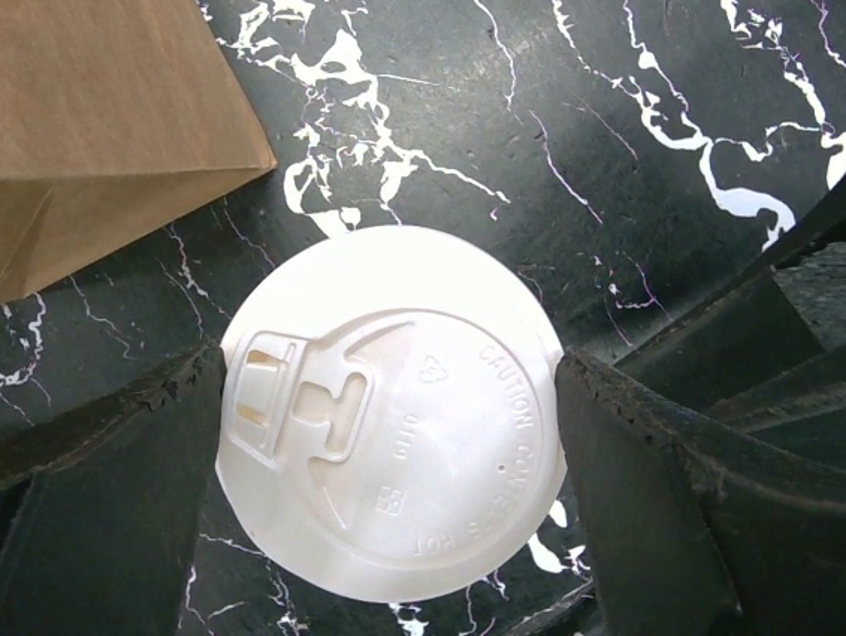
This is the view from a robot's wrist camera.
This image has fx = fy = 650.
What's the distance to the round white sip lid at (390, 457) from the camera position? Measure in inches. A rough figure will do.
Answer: 6 inches
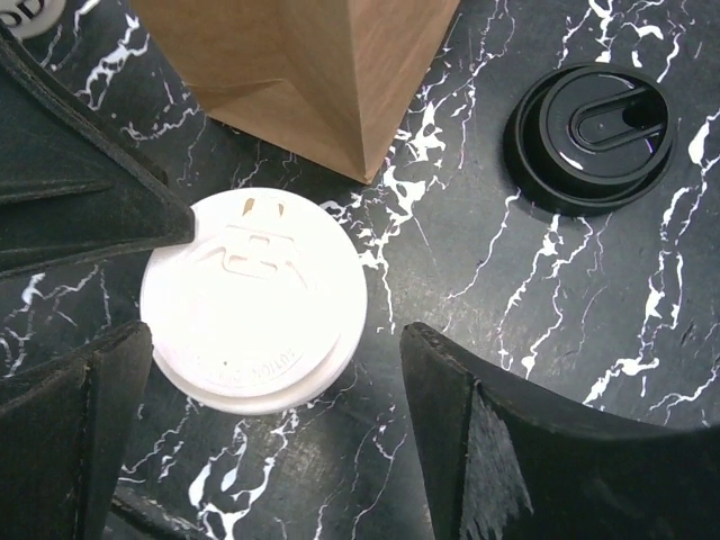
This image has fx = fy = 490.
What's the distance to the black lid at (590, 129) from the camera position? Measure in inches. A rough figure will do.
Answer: 11 inches
